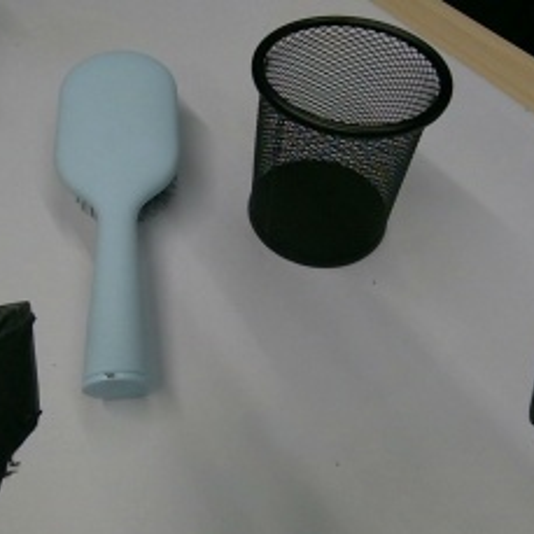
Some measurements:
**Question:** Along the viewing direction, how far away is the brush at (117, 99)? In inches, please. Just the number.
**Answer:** 12

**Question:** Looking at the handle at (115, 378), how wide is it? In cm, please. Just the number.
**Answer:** 2

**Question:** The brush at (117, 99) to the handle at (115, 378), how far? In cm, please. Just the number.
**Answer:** 17

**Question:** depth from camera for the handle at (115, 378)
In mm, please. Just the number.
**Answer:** 216

